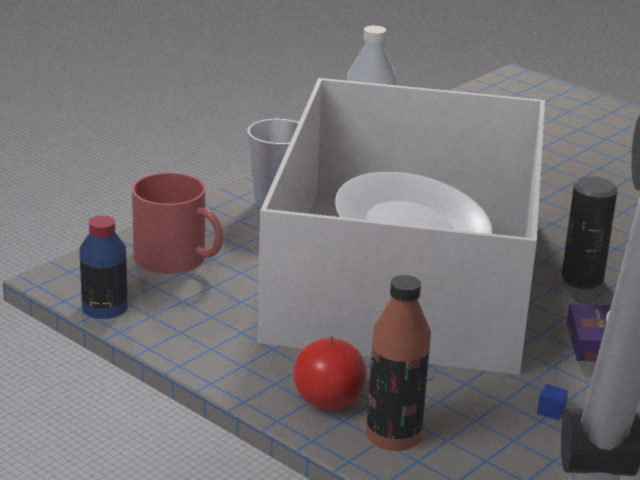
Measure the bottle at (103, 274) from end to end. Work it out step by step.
Real span ≈ 12.1 cm
Opposite edges: (101, 216), (105, 318)
Apparent span = √((105 − 101)² + (318 − 216)²) = 102 px
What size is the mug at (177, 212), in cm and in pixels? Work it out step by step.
Real span ≈ 12.9 cm
Opposite edges: (177, 173), (177, 272)
Apparent span = 272 − 173 = 99 px
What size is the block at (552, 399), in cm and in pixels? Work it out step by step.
Real span ≈ 3.2 cm
Opposite edges: (548, 416), (556, 387)
Apparent span = √((556 − 548)² + (416 − 387)²) = 30 px
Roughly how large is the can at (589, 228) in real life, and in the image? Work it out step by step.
Real span ≈ 14.0 cm
Opposite edges: (581, 288), (597, 177)
Apparent span = √((597 − 581)² + (288 − 177)²) = 112 px
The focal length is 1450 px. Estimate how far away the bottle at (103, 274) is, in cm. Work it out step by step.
Depth = focal length × real span / apparent span = 1450 × 12.1 / 102 = 172.0 cm
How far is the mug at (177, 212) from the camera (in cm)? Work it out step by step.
Depth = focal length × real span / apparent span = 1450 × 12.9 / 99 = 188.9 cm
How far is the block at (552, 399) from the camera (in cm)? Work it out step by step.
Depth = focal length × real span / apparent span = 1450 × 3.2 / 30 = 154.7 cm
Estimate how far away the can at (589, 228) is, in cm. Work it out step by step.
Depth = focal length × real span / apparent span = 1450 × 14.0 / 112 = 181.2 cm
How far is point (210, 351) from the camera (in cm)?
163.7
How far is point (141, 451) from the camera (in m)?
2.558
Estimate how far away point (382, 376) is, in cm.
144.9
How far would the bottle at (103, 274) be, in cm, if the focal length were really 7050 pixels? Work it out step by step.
Depth = focal length × real span / apparent span = 7050 × 12.1 / 102 = 836.3 cm
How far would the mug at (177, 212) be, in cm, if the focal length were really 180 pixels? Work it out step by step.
Depth = focal length × real span / apparent span = 180 × 12.9 / 99 = 23.5 cm
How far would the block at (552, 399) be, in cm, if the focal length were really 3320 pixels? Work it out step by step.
Depth = focal length × real span / apparent span = 3320 × 3.2 / 30 = 354.1 cm
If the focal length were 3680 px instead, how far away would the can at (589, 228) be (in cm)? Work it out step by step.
Depth = focal length × real span / apparent span = 3680 × 14.0 / 112 = 460.0 cm
